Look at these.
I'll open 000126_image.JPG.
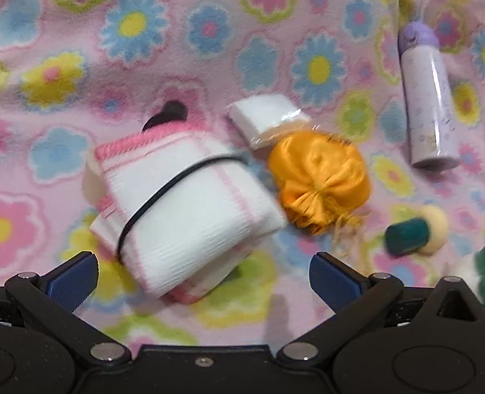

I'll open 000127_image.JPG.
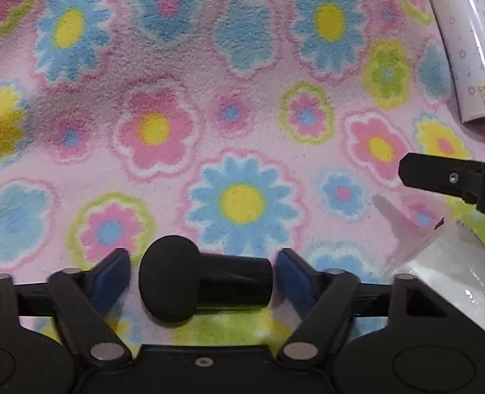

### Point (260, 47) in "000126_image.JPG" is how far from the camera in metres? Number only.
0.286

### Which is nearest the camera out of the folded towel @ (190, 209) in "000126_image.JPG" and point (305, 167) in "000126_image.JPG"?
folded towel @ (190, 209) in "000126_image.JPG"

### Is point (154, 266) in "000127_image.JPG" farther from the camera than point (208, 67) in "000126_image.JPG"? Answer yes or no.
No

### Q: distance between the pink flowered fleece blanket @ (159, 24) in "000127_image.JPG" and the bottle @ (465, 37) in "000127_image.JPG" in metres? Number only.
0.259

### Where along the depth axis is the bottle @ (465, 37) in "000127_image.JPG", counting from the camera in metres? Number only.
0.215

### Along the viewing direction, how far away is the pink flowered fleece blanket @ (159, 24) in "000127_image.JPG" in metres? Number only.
0.186

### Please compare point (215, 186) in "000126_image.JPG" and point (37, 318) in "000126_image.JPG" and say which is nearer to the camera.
point (37, 318) in "000126_image.JPG"

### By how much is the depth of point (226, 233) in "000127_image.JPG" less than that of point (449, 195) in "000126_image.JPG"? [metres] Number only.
0.147

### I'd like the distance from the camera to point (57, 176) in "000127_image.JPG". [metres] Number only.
0.180

